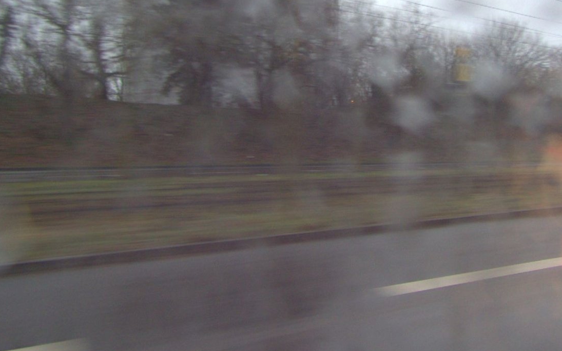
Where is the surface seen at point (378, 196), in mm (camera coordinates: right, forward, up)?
(2018, 10417, -420)

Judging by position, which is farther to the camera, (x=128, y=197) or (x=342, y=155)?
(x=342, y=155)

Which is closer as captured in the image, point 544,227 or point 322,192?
point 544,227

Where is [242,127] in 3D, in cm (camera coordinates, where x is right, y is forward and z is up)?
(-262, 3496, 323)

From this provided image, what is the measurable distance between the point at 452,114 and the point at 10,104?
85.2 ft

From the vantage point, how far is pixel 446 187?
40.3 feet

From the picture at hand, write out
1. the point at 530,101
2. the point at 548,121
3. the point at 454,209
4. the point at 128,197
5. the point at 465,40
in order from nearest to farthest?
1. the point at 454,209
2. the point at 128,197
3. the point at 465,40
4. the point at 548,121
5. the point at 530,101

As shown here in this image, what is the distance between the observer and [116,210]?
8.66m

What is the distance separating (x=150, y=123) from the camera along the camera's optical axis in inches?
1259

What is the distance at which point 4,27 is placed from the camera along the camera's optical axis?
29.2m

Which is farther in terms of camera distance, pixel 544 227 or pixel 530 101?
pixel 530 101

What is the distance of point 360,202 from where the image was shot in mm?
9386

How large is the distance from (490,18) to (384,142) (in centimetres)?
2776

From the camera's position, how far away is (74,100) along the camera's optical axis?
3146 cm

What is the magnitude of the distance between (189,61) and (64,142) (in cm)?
1119

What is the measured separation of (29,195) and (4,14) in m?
23.3

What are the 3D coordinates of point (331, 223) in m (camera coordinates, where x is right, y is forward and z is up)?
(0.77, 7.66, -0.70)

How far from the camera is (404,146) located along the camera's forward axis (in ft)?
128

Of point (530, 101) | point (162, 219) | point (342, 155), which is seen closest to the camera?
point (162, 219)

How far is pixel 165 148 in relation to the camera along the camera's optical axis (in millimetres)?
29193

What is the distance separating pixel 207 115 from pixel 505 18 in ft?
85.2

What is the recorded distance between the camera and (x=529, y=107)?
60572 millimetres

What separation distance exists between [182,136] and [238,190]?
69.0 ft
